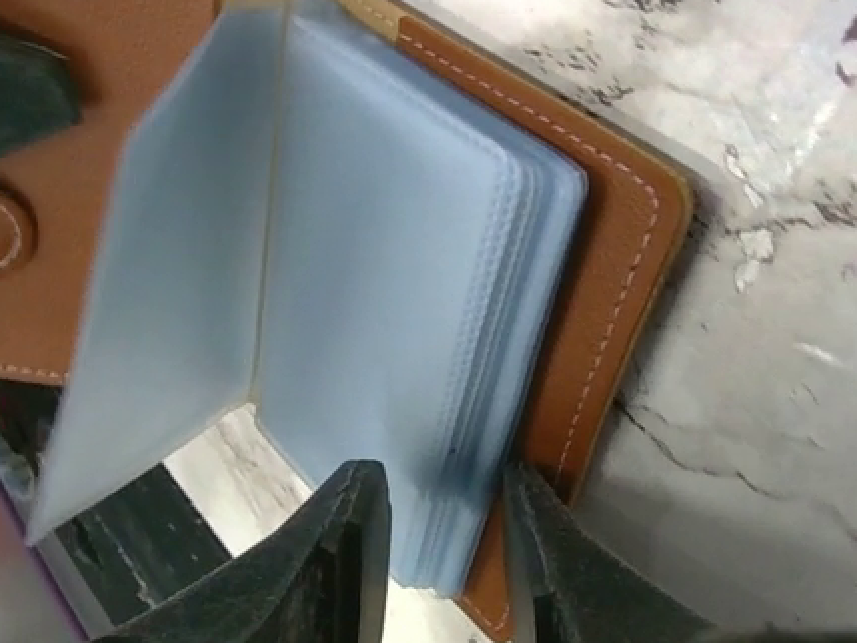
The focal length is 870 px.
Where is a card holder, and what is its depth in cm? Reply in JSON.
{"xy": [336, 230], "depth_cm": 15.2}
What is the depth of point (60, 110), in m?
0.152
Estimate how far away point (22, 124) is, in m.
0.151
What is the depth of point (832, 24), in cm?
9.6
